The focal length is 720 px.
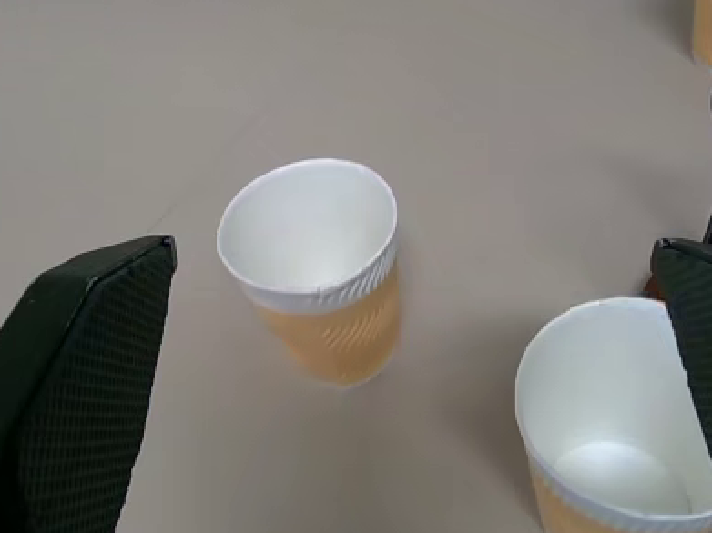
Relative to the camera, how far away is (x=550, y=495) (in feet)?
0.722

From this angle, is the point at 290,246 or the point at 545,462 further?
the point at 290,246

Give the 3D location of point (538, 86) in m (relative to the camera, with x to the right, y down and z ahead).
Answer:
(0.112, -0.112, 0.439)

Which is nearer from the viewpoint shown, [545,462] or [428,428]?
[545,462]

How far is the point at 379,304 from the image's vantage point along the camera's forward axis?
11.69 inches

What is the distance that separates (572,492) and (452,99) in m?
0.293

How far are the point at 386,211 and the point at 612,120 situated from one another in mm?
192

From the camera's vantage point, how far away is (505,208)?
1.254 feet

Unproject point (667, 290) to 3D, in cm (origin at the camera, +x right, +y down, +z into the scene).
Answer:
(4.4, 0.3, 10.4)

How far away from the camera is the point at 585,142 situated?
0.403 meters

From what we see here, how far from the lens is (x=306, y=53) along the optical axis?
49.8 centimetres

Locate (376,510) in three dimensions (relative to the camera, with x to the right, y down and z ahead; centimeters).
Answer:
(0.8, 9.6, 29.3)

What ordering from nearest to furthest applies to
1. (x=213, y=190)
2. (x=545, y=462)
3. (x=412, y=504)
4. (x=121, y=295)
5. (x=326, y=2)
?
(x=121, y=295), (x=545, y=462), (x=412, y=504), (x=213, y=190), (x=326, y=2)

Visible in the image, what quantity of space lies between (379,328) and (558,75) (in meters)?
0.229

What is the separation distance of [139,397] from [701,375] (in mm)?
72

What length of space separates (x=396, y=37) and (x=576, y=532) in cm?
36.5

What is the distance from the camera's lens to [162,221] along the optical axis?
412 millimetres

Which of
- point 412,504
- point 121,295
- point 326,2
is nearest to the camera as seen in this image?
point 121,295

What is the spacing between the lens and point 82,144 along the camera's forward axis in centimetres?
46.9

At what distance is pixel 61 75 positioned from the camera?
53.0 centimetres

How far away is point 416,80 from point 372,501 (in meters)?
0.272

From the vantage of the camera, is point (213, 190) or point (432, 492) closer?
point (432, 492)

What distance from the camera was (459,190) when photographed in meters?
0.394
